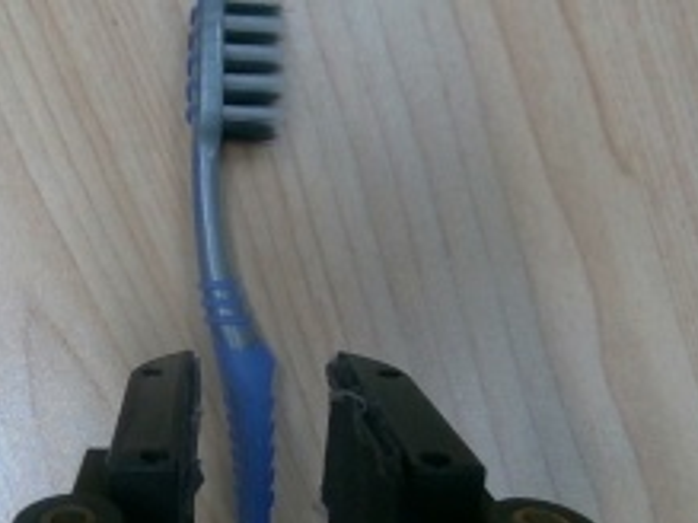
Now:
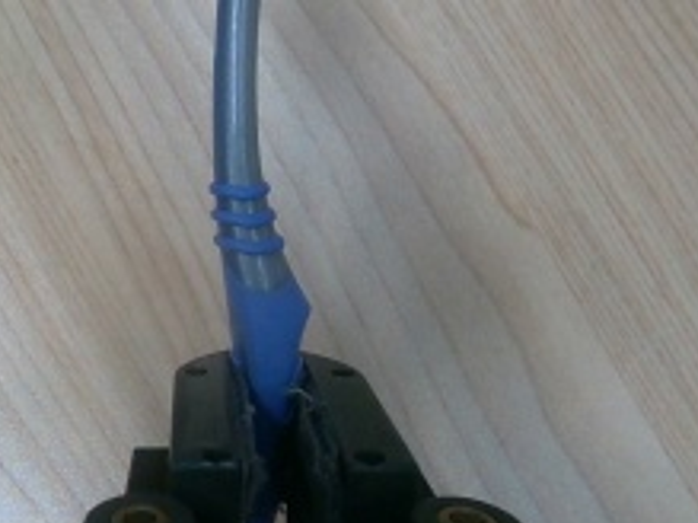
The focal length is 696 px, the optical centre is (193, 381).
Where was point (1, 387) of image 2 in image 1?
[77, 268]
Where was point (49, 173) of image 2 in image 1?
[149, 41]
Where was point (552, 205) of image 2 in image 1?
[658, 153]
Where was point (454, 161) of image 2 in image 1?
[570, 90]
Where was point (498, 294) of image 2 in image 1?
[585, 239]
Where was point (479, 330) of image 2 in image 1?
[559, 272]
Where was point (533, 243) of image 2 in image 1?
[630, 191]
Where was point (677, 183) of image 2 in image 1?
out of view
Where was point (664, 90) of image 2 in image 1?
out of view
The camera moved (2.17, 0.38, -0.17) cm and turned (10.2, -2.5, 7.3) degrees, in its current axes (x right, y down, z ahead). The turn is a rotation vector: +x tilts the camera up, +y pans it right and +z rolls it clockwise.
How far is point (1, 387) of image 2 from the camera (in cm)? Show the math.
Same point in image 1: (77, 268)
Lens distortion: small
With the camera's turn undone = (77, 268) rotated by (-10.2, 2.5, -7.3) degrees = (104, 406)
Parallax in x = 104 - 1 = 103 px
Pixels from centre = 104 - 193 = -89 px
Depth = (focal length · move right - pixels from centre · move ahead) / parallax = (696 · 2.17 - (-89) · (-0.17)) / 103 = (1510.32 - 15.13) / 103 = 1495.19 / 103 = 14.5 cm
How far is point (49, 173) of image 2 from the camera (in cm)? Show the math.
Same point in image 1: (149, 41)
Lens distortion: small
With the camera's turn undone = (149, 41) rotated by (-10.2, 2.5, -7.3) degrees = (149, 190)
Parallax in x = 149 - 49 = 100 px
Pixels from centre = 149 - 193 = -44 px
Depth = (focal length · move right - pixels from centre · move ahead) / parallax = (696 · 2.17 - (-44) · (-0.17)) / 100 = (1510.32 - 7.48) / 100 = 1502.84 / 100 = 15.0 cm
